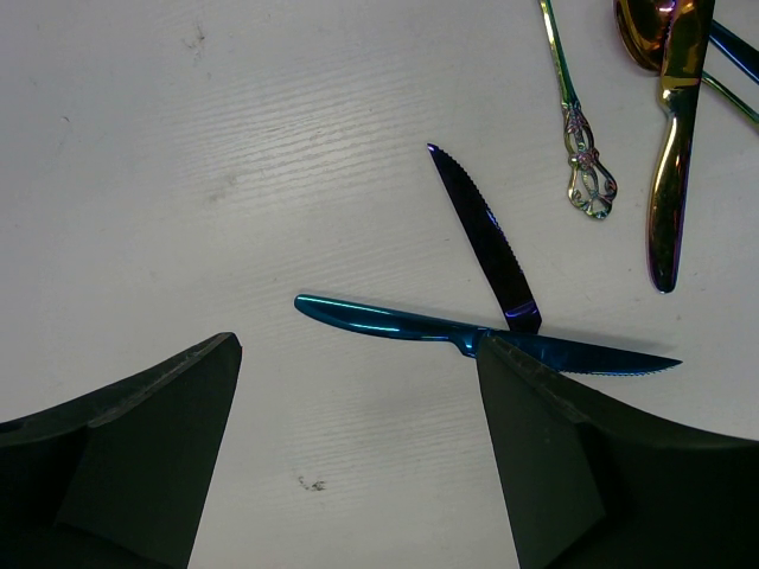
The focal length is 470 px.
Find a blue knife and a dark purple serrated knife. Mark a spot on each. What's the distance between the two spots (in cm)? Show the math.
Blue knife: pixel (560, 355), depth ~ 26.0 cm
Dark purple serrated knife: pixel (489, 242), depth ~ 25.9 cm
Gap in the image plane ~ 7.5 cm
Depth gap = 26.0 - 25.9 = 0.1 cm
Total distance = sqrt(gap in the image plane**2 + depth gap**2) = sqrt(7.5**2 + 0.1**2) = 7.5 cm
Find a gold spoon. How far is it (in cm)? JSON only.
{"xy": [646, 23], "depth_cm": 23.4}
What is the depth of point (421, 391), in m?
0.274
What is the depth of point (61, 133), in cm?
27.4
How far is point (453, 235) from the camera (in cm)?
26.2
